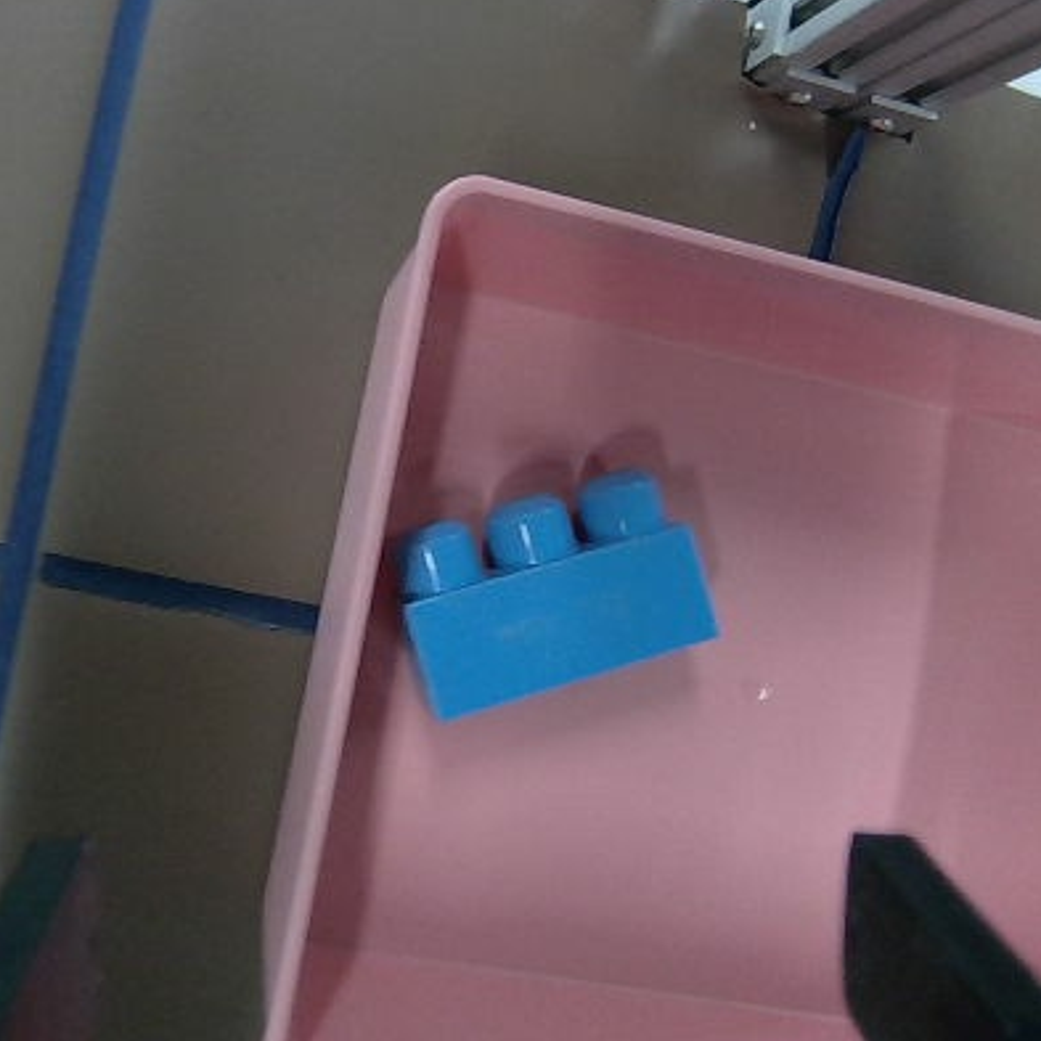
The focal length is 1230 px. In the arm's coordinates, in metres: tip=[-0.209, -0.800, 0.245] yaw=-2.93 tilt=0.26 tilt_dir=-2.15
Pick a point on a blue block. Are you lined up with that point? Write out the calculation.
Blue block: at (562, 613)
Spot straight below the gripper: (324, 679)
Error right in the image ≈ 0.080 m
Error up in the image ≈ 0.010 m
Image right, in the arm's axes = (cos(yaw), sin(yaw)) = (cos(-2.93), sin(-2.93)) = (-0.978, -0.210)
Image up, in the arm's axes = (-sin(yaw), cos(yaw)) = (0.210, -0.978)
Move = error right · image right + error up · image up = 0.080 · (-0.978, -0.210) + 0.010 · (0.210, -0.978) = (-0.076, -0.027) m
Target = tip + move = (-0.209, -0.800) + (-0.076, -0.027) = (-0.285, -0.827) m
Distance to move = √((-0.076)² + (-0.027)²) = 0.081 m
Lined up (within 0.02 m)? 0.081 ≥ 0.02, so no
